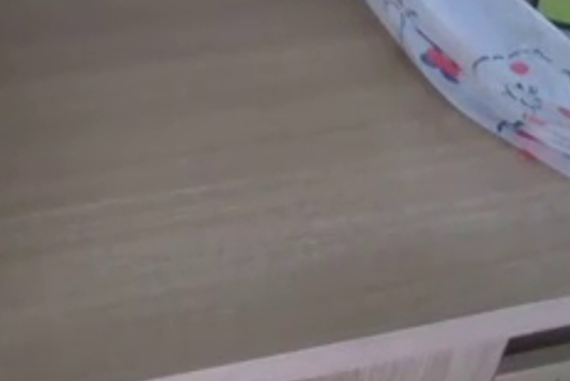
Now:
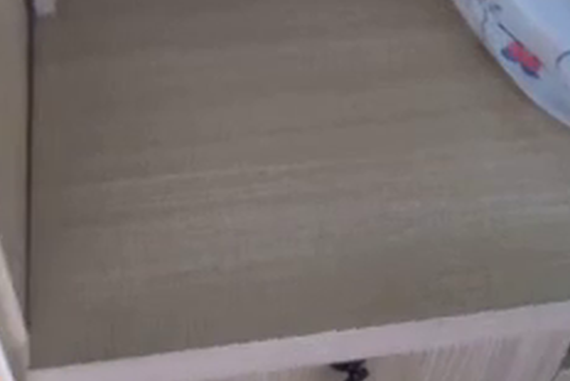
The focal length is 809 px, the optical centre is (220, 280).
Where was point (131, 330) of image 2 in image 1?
[51, 370]
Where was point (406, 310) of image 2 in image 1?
[333, 331]
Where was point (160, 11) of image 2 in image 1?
[76, 31]
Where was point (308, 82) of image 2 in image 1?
[228, 98]
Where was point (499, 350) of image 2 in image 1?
[433, 361]
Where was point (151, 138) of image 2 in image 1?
[68, 165]
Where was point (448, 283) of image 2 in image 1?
[375, 300]
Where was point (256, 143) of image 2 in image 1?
[177, 165]
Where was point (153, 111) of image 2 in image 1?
[70, 137]
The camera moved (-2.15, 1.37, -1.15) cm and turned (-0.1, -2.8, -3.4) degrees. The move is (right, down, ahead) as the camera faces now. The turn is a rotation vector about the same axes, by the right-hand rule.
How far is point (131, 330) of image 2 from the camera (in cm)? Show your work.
Same point in image 1: (51, 370)
Lens distortion: small
Without the rotation = (51, 370) rotated by (0.1, 2.8, 3.4) degrees = (87, 359)
Disparity in x = 87 - 131 = -44 px
Pixels from centre = 87 - 220 = -133 px
Depth = (focal length * move right - pixels from centre * move ahead) / disparity = (809 * (-2.15) - (-133) * (-1.15)) / (-44) = (-1739.35 - 152.95) / (-44) = -1892.3 / (-44) = 43.0 cm
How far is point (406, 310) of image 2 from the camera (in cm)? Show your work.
Same point in image 1: (333, 331)
Lens distortion: small
Without the rotation = (333, 331) rotated by (0.1, 2.8, 3.4) degrees = (370, 338)
Disparity in x = 370 - 406 = -36 px
Pixels from centre = 370 - 220 = 150 px
Depth = (focal length * move right - pixels from centre * move ahead) / disparity = (809 * (-2.15) - 150 * (-1.15)) / (-36) = (-1739.35 - (-172.5)) / (-36) = -1566.85 / (-36) = 43.5 cm
